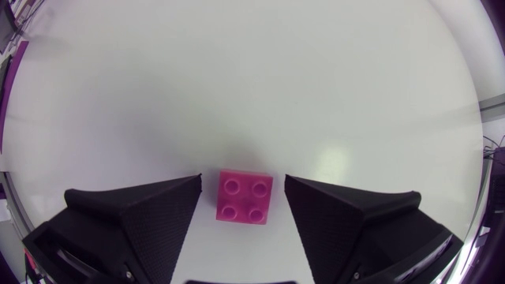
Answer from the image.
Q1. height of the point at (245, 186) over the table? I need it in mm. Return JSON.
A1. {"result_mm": 21}

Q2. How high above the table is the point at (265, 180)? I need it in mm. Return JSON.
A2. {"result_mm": 20}

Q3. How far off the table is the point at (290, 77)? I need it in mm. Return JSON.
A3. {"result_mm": 0}

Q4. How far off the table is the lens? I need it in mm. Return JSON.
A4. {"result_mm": 124}

